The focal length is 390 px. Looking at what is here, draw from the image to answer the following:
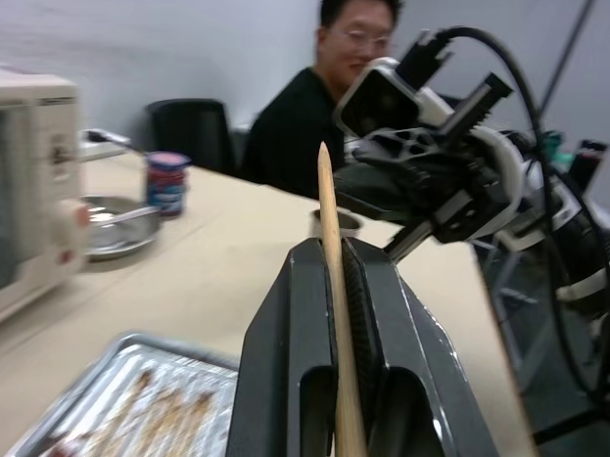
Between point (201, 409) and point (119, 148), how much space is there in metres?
0.635

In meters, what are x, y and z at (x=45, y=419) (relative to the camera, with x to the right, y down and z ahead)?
(-0.168, 0.124, 0.246)

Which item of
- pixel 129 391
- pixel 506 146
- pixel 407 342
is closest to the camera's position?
pixel 407 342

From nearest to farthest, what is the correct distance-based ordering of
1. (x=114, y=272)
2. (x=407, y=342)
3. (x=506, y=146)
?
1. (x=407, y=342)
2. (x=506, y=146)
3. (x=114, y=272)

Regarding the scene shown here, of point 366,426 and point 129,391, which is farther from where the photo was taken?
point 129,391

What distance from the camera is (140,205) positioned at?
0.526m

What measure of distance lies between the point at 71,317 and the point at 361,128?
29.4 centimetres

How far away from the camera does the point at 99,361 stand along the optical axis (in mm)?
295

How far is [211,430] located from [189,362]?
0.063 m

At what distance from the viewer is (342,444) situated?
63 millimetres

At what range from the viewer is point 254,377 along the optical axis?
0.059m

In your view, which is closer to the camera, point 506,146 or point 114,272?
point 506,146

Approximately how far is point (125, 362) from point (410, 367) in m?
0.298

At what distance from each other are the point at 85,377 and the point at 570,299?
0.366 meters

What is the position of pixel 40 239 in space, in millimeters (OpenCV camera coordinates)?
(-220, 9, 317)

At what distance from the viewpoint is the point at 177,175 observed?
56.2cm

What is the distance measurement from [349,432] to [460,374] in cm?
2.1

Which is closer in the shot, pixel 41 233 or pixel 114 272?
pixel 41 233

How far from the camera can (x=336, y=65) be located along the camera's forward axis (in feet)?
3.032

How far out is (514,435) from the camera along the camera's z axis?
0.331 m

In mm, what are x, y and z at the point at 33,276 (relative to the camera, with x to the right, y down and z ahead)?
(-225, 40, 316)

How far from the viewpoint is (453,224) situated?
0.213 m

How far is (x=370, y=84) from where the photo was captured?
0.787 ft
